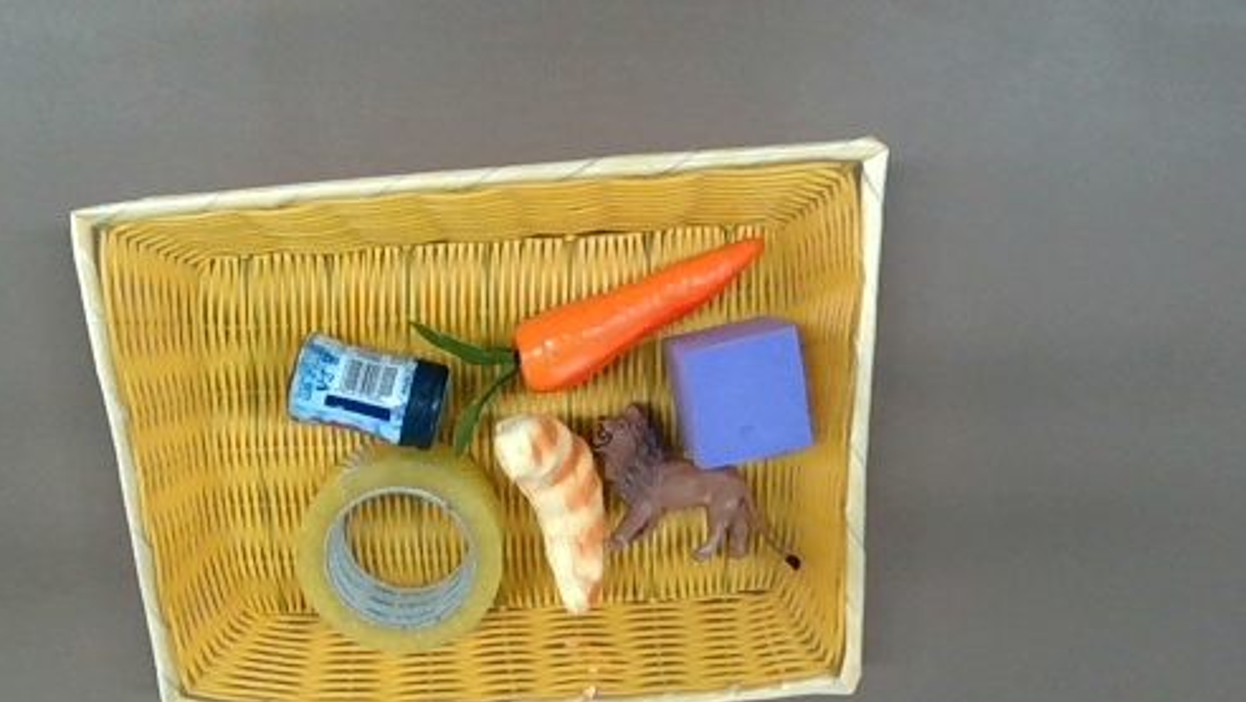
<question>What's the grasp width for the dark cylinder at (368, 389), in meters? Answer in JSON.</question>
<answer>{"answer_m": 0.042}</answer>
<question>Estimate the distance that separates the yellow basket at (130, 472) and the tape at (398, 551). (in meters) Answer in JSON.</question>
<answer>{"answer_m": 0.155}</answer>
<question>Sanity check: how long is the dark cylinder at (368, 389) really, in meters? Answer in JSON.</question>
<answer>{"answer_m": 0.079}</answer>
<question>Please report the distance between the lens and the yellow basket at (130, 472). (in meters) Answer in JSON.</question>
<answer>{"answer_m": 0.503}</answer>
